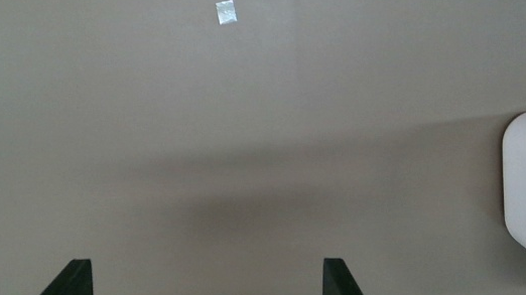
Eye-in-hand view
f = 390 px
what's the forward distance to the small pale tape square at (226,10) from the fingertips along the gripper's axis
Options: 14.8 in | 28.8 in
14.8 in

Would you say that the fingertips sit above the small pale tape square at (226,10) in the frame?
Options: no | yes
no

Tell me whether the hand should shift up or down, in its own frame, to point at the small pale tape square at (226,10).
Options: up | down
up

